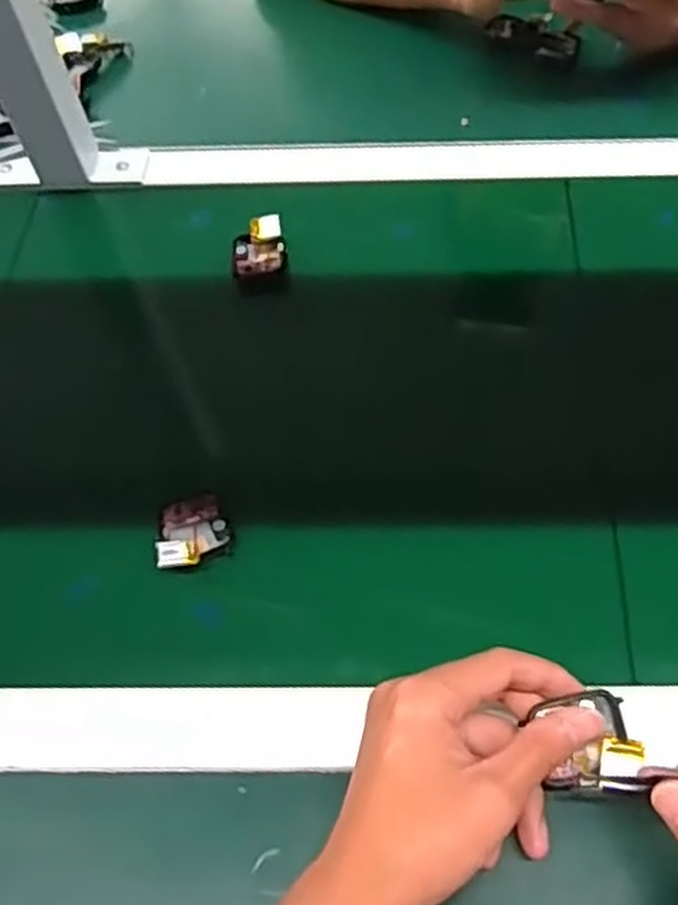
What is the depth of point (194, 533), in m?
0.443
